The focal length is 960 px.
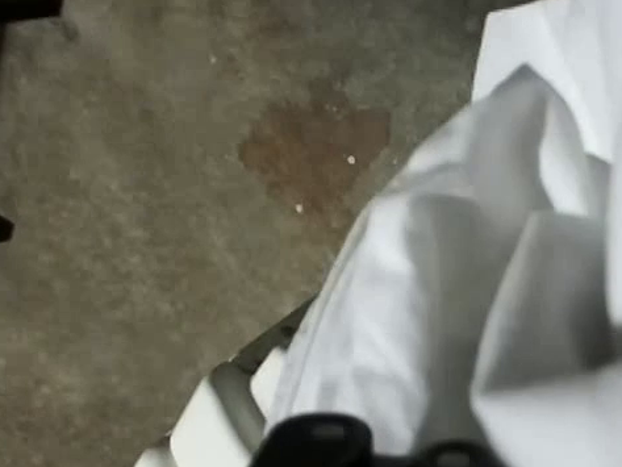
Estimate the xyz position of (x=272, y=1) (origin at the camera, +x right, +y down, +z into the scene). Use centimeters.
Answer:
(-4.8, -32.2, 140.3)

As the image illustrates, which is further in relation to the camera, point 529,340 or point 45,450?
point 45,450

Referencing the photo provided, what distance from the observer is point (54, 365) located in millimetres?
1863

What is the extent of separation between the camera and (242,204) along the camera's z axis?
1.534 metres

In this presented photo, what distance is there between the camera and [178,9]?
1.486 meters

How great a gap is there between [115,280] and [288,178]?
410 mm

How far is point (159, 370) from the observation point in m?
1.735

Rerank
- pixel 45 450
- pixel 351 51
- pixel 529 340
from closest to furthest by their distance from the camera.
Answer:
pixel 529 340 < pixel 351 51 < pixel 45 450

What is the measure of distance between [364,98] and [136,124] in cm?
40.2

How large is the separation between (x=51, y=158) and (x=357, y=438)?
163.4 cm

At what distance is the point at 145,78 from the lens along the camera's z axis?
5.097ft

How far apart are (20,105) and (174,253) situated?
34.8cm

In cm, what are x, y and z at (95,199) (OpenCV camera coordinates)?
(-34.2, -5.3, 168.0)

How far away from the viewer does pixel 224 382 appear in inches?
18.31

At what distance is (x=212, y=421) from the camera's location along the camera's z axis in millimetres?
457

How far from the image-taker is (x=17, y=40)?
1660 mm

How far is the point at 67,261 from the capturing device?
1757 mm

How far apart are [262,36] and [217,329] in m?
0.496

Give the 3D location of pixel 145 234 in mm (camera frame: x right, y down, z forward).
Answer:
(-261, 5, 1649)

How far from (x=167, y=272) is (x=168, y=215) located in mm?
103

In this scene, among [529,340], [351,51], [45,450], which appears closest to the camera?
[529,340]

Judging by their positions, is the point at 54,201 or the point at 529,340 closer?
the point at 529,340

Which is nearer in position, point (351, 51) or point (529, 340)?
point (529, 340)
